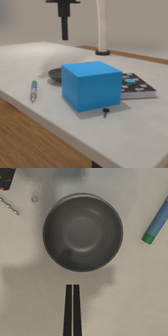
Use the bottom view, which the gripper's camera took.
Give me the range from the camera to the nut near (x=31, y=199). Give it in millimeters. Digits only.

257

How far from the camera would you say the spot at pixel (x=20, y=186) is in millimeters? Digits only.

252

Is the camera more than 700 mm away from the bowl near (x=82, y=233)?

No.

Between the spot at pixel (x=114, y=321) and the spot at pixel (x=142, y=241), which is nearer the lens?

spot at pixel (x=142, y=241)

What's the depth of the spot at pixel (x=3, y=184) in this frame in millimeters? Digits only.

229

